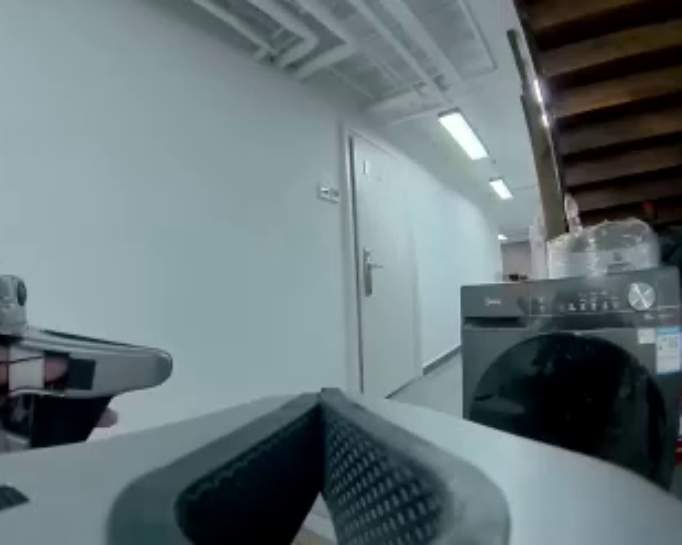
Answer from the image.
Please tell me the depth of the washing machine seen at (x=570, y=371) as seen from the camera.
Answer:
About 30.0 inches from the camera.
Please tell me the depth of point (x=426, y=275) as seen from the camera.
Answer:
About 126.6 inches from the camera.
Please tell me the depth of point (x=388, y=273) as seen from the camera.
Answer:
About 104.4 inches from the camera.
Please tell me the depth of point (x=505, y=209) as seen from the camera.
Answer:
About 199.4 inches from the camera.
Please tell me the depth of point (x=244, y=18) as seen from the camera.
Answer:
About 56.8 inches from the camera.
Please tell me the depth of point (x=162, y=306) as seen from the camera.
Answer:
About 48.6 inches from the camera.
